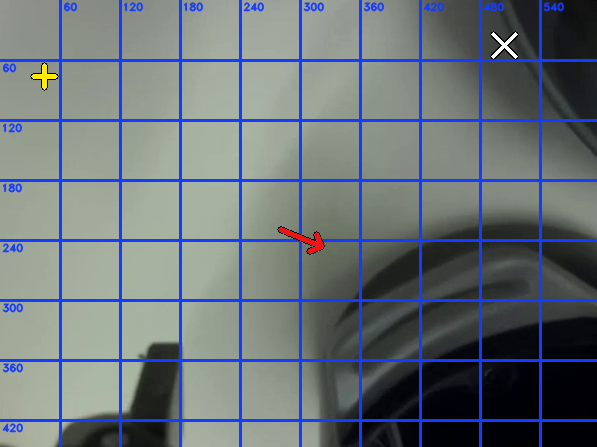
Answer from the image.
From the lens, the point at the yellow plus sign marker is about 204mm away.
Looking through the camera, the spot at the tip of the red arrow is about 223mm away.
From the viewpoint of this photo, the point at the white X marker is 204mm away.
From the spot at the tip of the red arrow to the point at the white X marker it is 74mm.
